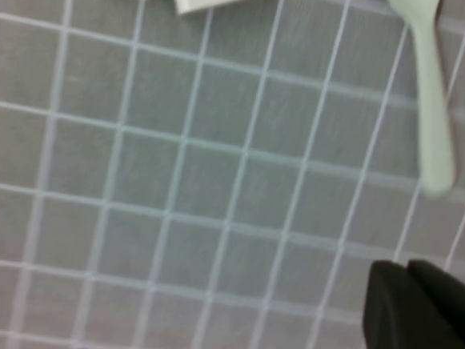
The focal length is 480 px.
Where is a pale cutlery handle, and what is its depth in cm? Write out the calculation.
Location: (434, 137)
Endpoints: (429, 25), (439, 196)
Size in the image = √((439 − 429)² + (196 − 25)²) = 171 px
True size ≈ 11.0 cm
Depth = focal length × true size ÷ size in the image = 480 × 11.0 ÷ 171 = 30.9 cm
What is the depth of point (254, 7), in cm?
28.1
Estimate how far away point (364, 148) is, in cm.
31.0
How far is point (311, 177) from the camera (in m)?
0.311
